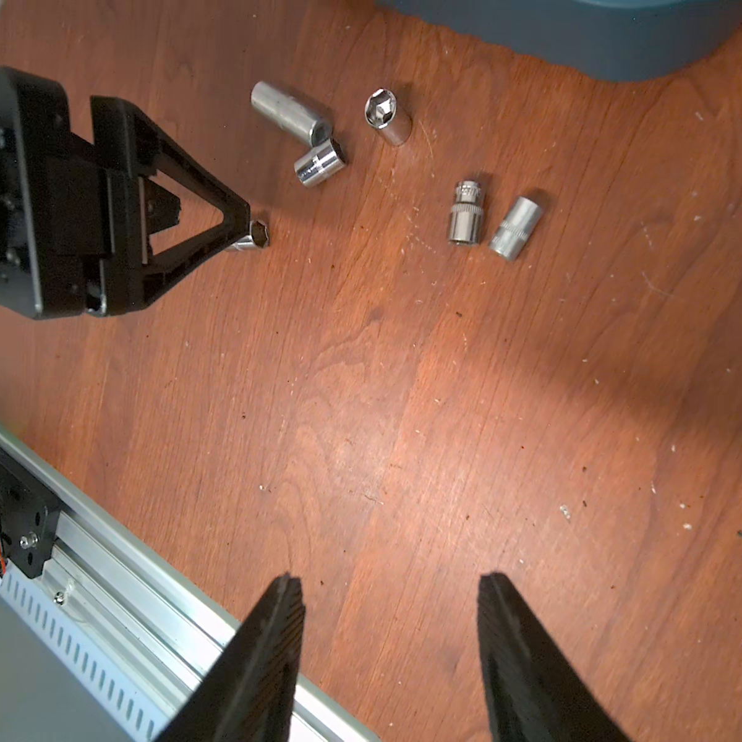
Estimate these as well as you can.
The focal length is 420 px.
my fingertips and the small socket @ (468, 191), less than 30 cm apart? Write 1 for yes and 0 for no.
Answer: 1
